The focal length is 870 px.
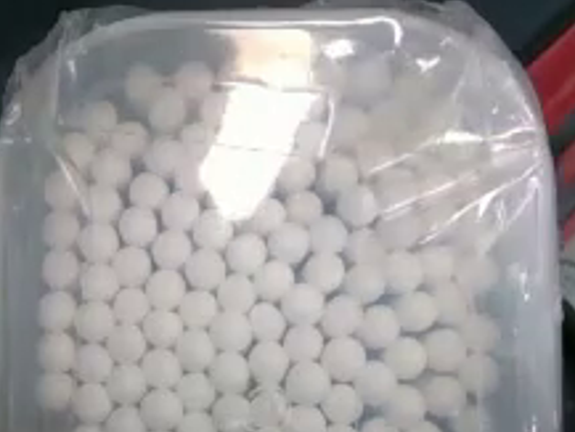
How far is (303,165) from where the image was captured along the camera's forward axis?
0.381 feet

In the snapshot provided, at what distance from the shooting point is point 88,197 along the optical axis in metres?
0.11

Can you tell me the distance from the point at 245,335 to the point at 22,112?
0.136 ft

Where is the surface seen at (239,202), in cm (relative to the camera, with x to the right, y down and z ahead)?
(-0.7, -0.1, 11.4)

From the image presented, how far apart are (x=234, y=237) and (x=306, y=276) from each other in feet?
0.04

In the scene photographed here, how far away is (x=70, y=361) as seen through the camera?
10.8 cm

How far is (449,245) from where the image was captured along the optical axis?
11.4cm

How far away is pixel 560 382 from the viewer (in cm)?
10.8

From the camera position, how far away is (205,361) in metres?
0.11

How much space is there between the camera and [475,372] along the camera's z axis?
4.31 inches

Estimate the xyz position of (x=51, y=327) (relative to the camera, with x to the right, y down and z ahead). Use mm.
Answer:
(-31, 14, 108)

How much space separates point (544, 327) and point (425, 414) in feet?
0.06

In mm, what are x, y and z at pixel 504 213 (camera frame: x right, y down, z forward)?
(27, 0, 114)

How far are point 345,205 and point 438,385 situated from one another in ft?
0.08

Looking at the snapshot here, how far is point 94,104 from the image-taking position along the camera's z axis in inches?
4.57

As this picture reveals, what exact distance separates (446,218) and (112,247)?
4.3cm

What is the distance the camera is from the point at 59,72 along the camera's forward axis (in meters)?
0.12
